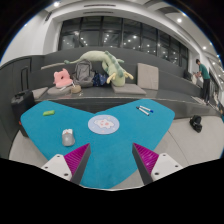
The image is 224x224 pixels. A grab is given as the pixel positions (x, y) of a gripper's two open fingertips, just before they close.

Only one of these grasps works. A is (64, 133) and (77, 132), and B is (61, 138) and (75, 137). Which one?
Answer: B

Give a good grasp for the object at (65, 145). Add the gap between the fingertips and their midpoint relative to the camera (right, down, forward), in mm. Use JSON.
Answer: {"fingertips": [[61, 138], [75, 137]], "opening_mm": 89, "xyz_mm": [-240, 145, 422]}

